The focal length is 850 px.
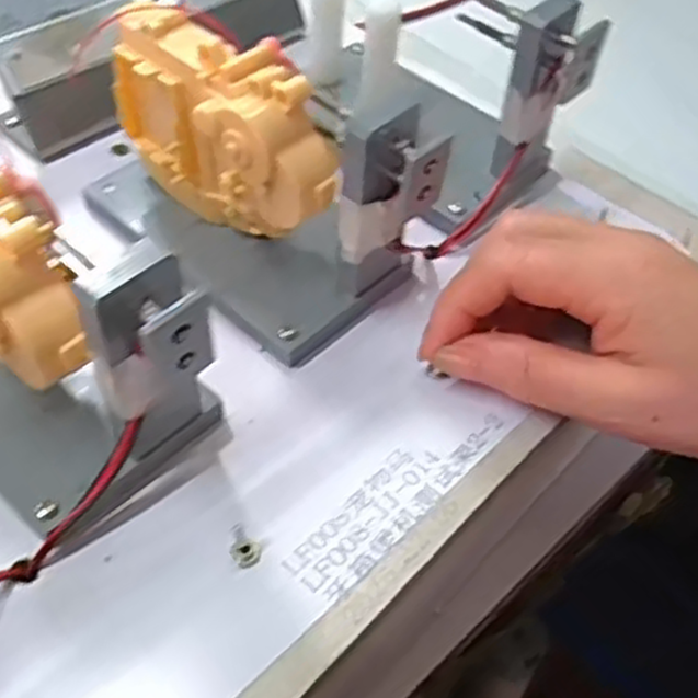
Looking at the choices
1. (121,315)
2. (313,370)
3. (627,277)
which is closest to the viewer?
(121,315)

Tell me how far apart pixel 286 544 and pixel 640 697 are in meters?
0.655

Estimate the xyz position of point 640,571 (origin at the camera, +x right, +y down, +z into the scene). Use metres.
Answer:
(0.273, 0.209, 0.786)

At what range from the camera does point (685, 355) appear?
267 millimetres

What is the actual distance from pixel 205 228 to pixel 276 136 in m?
0.073

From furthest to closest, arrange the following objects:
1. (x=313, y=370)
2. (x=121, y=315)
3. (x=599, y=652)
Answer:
(x=599, y=652) > (x=313, y=370) > (x=121, y=315)

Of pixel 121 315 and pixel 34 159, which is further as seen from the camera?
pixel 34 159

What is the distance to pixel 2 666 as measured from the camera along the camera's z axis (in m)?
0.240

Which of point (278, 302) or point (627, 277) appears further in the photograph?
point (278, 302)

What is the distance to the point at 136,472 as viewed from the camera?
27.2 centimetres

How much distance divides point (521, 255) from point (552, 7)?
115 mm

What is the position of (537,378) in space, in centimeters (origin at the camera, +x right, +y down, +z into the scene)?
(6.3, 1.0, 28.4)

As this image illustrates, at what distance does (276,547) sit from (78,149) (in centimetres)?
21.2

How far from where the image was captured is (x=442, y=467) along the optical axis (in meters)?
0.286

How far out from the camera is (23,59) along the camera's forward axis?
0.349 m

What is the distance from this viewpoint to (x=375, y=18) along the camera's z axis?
36.2cm

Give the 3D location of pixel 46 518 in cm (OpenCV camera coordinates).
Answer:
(-8.9, 5.0, 25.7)

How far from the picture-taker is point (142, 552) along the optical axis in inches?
10.24

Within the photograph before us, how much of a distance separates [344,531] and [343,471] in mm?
22

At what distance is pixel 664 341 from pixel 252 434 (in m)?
0.139

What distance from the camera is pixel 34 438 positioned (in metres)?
0.279

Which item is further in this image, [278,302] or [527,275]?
[278,302]

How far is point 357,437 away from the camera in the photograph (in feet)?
0.955
